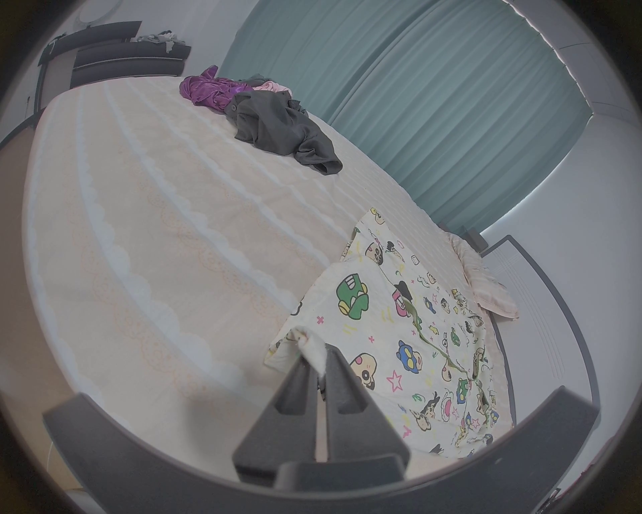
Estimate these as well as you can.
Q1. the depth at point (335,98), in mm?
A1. 1139 millimeters.

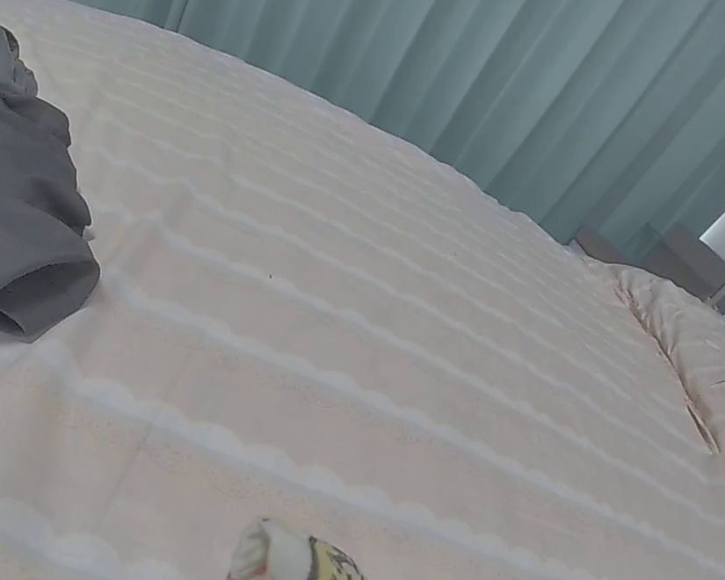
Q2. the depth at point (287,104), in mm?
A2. 821 millimeters.

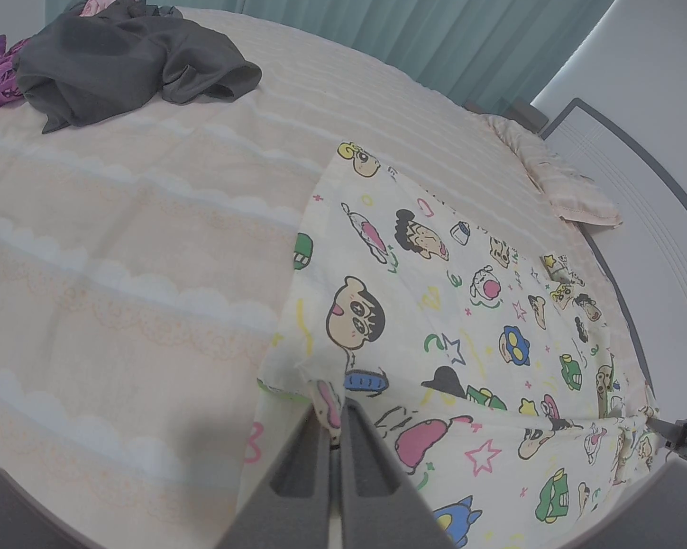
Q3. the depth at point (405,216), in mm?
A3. 225 millimeters.

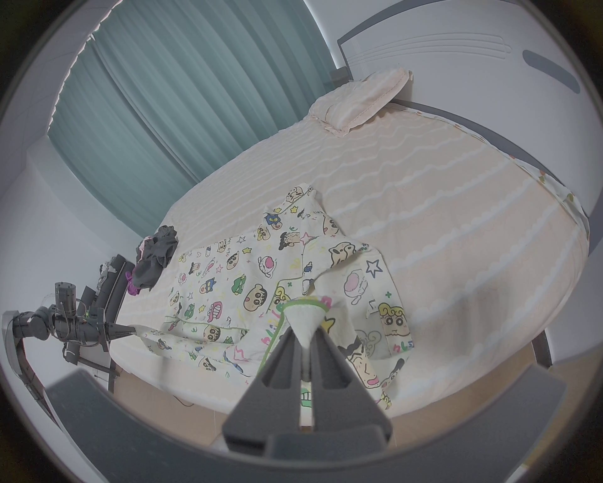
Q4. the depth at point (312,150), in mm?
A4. 568 millimeters.

